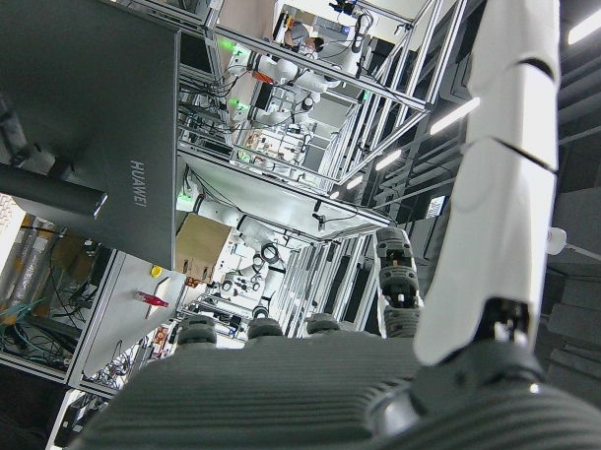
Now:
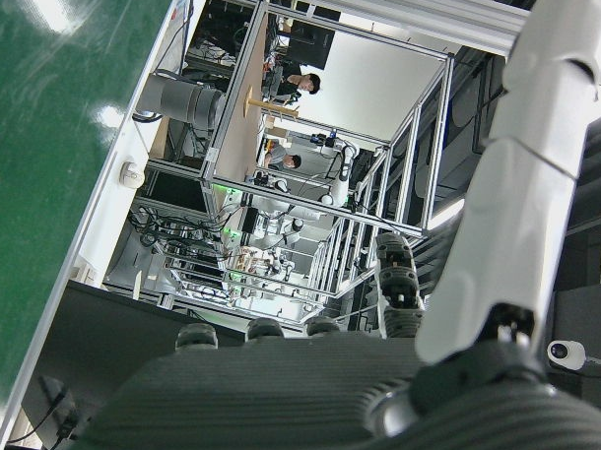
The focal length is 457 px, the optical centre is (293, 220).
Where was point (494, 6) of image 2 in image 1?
out of view
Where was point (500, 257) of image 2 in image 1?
moved
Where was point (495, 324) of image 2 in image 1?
on the gripper
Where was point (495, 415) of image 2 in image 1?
on the gripper
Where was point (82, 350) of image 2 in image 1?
[12, 46]
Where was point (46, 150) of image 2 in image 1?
out of view
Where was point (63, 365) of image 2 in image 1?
[1, 70]
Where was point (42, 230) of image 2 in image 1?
out of view
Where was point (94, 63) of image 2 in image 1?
out of view
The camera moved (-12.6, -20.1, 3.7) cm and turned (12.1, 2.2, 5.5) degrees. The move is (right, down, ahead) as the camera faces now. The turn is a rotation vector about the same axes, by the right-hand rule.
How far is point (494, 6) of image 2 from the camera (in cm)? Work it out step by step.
Match in image 1: out of view, so can't triangulate
Estimated depth: about 59.0 cm
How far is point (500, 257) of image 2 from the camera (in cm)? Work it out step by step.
Match in image 1: it moved, so can't triangulate
Estimated depth: about 9.6 cm
